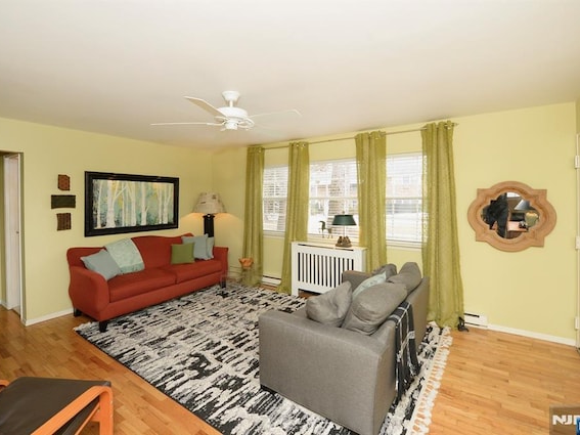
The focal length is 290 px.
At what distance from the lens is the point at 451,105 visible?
10.2ft

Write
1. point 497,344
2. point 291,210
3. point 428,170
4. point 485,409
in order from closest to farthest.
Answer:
point 485,409, point 497,344, point 428,170, point 291,210

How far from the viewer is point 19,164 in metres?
3.63

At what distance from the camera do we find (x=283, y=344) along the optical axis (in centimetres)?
207

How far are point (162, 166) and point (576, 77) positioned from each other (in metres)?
5.43

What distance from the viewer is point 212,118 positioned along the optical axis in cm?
349

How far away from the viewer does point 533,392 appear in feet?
7.57

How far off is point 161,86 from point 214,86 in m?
0.47

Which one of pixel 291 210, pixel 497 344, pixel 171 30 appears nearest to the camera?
pixel 171 30

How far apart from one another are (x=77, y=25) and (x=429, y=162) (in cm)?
361

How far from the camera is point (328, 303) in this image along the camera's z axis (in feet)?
6.90

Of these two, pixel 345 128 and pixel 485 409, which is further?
pixel 345 128

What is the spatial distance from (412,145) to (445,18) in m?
2.30

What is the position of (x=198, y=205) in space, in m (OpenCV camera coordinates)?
(-1.72, -0.23, 5.39)

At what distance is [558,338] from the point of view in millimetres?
3112

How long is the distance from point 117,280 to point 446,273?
4140mm

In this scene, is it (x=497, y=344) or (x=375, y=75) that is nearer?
(x=375, y=75)

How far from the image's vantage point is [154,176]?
5002 mm

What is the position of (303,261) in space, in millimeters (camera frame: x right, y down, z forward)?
(208, 697, 4541)

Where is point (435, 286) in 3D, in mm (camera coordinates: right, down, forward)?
(1814, 858, 3607)

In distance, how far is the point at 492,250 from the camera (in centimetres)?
343

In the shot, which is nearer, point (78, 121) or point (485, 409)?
point (485, 409)

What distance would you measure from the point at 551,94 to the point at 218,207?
4800 mm
